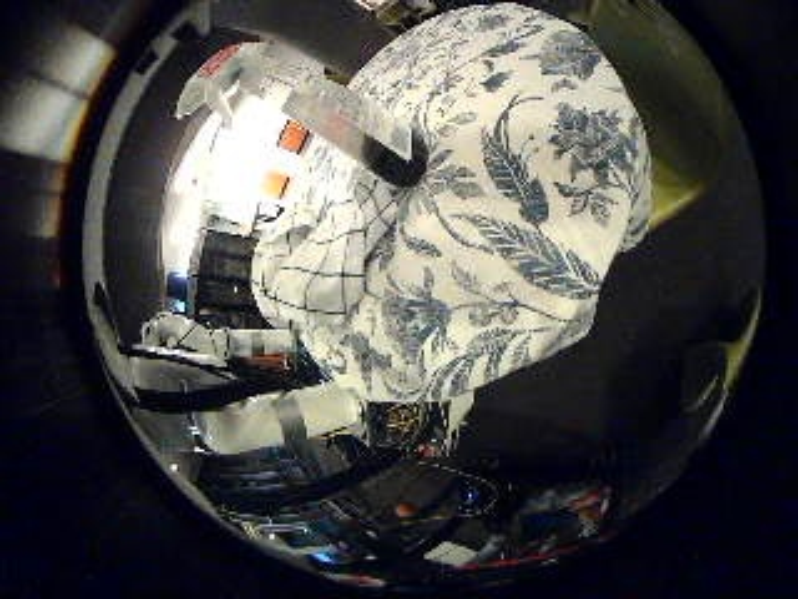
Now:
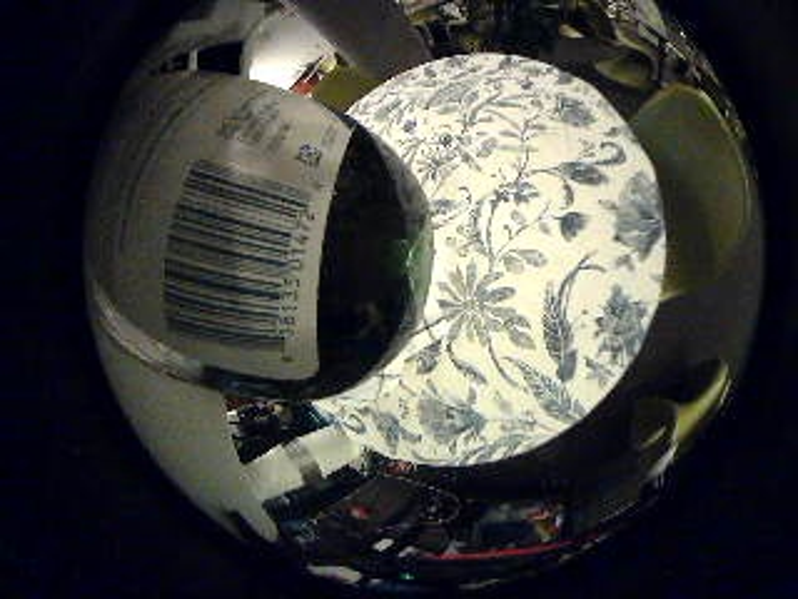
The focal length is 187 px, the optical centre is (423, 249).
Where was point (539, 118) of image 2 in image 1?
[464, 37]
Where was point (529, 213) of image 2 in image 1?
[457, 91]
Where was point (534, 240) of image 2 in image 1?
[464, 106]
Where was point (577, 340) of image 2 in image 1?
[534, 168]
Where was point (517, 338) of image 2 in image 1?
[462, 190]
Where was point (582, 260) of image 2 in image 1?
[513, 99]
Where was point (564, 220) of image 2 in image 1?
[489, 82]
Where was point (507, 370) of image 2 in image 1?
[459, 230]
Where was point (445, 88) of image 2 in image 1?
[398, 53]
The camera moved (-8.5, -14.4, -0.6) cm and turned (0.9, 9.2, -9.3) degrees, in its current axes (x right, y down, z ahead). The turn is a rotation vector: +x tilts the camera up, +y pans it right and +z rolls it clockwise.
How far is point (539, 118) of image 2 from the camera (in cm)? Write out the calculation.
In image 1: (464, 37)
Lens distortion: too large to triangulate
Depth ≈ 22.1 cm
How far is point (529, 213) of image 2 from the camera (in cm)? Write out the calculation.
In image 1: (457, 91)
Lens distortion: too large to triangulate
Depth ≈ 20.4 cm
